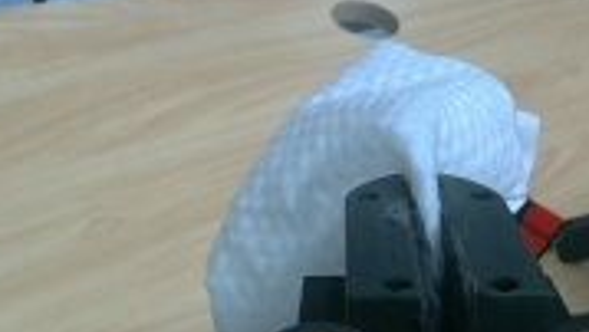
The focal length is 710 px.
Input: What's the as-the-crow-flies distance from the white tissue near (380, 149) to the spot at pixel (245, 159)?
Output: About 10.9 in apart.
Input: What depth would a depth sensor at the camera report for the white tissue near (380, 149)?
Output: 4.6 in or so.
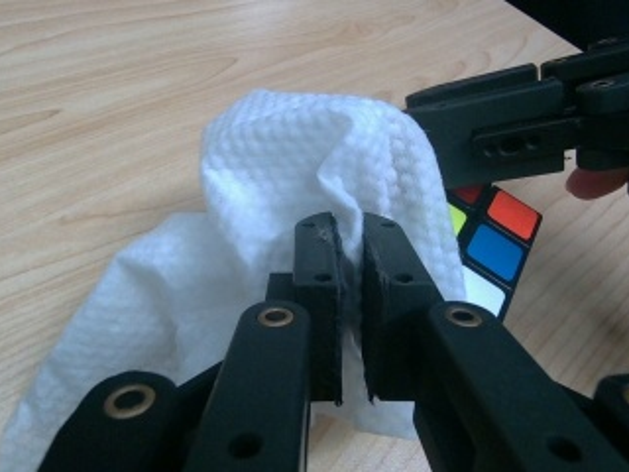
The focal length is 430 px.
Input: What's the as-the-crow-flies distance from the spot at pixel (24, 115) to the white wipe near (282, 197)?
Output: About 6.1 in apart.
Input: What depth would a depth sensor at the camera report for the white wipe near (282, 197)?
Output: 3.6 in or so.
